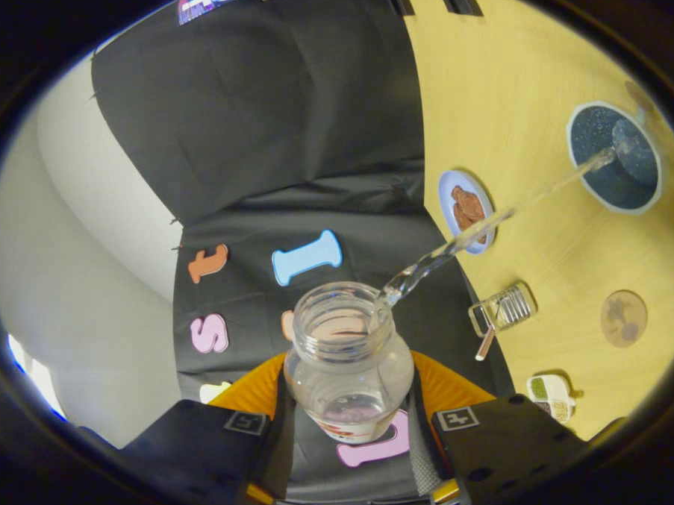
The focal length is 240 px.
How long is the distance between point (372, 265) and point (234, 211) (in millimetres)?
860

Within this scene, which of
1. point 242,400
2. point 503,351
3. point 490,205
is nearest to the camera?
point 242,400

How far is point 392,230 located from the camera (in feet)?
2.70

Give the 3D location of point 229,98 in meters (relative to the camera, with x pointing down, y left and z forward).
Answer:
(-0.667, 0.422, 0.682)

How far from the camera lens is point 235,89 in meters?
0.64

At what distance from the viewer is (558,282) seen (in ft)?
0.74

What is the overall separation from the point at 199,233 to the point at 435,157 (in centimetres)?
130.4

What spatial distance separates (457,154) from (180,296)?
134.2cm

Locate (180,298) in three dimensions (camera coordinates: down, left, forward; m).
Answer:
(0.263, 0.822, 1.068)

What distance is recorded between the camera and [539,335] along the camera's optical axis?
281mm

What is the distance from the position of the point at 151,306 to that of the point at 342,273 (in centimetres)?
231.7

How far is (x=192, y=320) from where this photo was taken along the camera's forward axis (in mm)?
951

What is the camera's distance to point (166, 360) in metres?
1.74

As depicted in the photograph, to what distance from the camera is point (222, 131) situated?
0.83 m

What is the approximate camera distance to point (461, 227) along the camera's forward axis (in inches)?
19.50

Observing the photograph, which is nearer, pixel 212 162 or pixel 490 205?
pixel 490 205

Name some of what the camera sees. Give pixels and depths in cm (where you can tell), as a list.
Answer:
- round brownish coaster (623, 318)
- small clear ribbed container (503, 307)
- little white dish (552, 397)
- small blue plate (466, 210): 43.8 cm
- yellow wooden table (526, 90)

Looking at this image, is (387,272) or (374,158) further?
(374,158)
